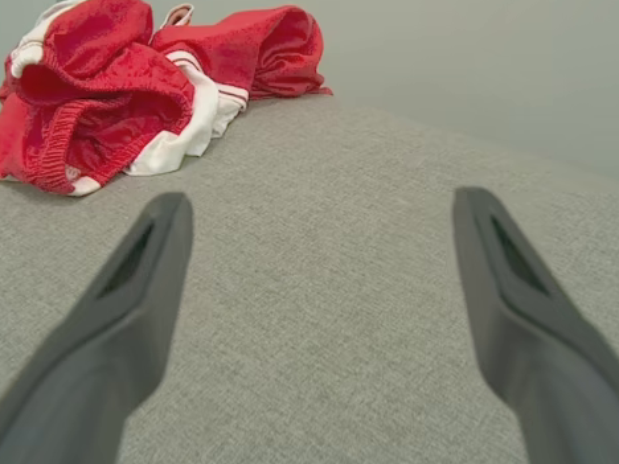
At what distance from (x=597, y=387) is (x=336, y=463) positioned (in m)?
0.180

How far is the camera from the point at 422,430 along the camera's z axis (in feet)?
0.817

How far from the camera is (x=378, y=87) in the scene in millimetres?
855

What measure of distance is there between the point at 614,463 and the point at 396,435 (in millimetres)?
189

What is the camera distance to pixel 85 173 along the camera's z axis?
15.69 inches

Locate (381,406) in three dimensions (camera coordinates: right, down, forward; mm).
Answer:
(28, 66, 258)

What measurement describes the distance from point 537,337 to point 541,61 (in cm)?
68.6

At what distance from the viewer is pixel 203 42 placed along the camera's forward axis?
1.523 ft

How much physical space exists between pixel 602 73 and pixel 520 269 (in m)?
0.656

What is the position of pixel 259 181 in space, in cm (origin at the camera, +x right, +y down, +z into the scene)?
(-3.0, -3.1, 39.9)

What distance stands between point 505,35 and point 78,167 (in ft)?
1.675

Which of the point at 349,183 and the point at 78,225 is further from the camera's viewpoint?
the point at 349,183

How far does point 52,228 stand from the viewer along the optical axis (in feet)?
1.196

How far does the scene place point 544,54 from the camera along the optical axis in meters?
0.692

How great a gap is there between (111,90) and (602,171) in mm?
540

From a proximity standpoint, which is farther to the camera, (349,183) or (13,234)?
(349,183)

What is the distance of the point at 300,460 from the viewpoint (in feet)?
0.793

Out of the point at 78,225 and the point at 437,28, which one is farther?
the point at 437,28

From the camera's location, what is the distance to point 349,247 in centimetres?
34.0

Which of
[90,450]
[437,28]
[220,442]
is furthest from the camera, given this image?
[437,28]

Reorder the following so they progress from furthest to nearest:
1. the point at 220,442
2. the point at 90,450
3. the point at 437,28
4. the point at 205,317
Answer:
the point at 437,28 > the point at 205,317 > the point at 220,442 > the point at 90,450

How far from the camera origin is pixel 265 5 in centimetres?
91.6

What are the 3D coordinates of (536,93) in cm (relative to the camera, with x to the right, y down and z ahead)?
(25.4, -15.5, 71.9)
